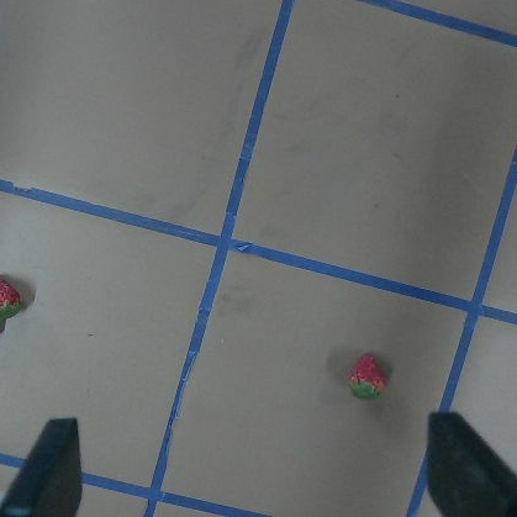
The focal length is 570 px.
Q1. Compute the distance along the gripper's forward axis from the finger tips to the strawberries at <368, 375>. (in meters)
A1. Close to 0.327 m.

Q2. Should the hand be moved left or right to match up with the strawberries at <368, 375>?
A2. Easy: right.

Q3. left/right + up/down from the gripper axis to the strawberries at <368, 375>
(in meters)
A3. You'd move 0.124 m right and 0.109 m down.

